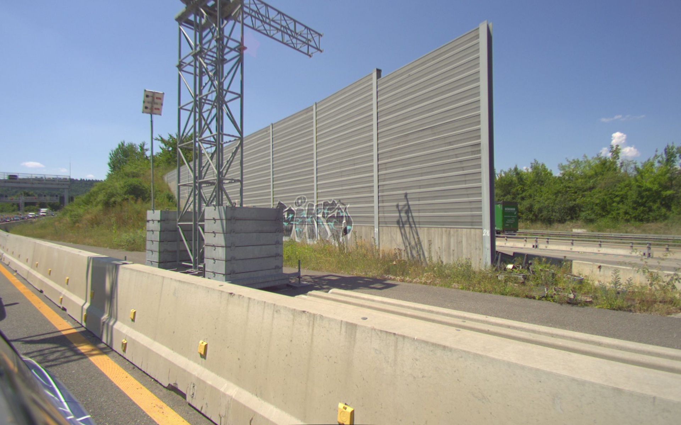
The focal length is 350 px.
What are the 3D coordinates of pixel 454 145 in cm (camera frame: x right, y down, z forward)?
(300, -160, 889)

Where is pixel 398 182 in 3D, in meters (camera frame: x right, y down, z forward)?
(1.89, -0.83, 10.60)

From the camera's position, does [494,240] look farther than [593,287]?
Yes

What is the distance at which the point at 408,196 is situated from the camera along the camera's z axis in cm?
1017

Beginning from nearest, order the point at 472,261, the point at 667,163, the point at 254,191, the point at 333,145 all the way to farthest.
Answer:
1. the point at 472,261
2. the point at 333,145
3. the point at 254,191
4. the point at 667,163

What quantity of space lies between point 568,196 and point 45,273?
49.9 m

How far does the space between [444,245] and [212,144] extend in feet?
20.3

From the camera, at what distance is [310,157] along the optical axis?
49.7 feet

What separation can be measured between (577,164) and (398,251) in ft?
152

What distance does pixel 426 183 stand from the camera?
9.61 metres

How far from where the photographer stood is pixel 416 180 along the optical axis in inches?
390

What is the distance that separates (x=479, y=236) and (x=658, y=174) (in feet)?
134

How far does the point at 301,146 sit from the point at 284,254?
9.28m

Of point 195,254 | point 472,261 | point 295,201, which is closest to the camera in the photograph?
point 472,261

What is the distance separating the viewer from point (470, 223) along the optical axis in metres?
8.47

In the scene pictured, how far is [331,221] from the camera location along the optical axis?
13.8 m

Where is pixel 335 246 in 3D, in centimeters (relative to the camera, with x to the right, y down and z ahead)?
(0, 112, 1151)

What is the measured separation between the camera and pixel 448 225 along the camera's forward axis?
29.6 feet

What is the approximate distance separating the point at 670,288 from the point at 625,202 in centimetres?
4151

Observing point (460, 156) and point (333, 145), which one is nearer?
point (460, 156)

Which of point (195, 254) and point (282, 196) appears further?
point (282, 196)

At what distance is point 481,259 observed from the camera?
8.17 metres

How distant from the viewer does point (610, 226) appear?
126 ft
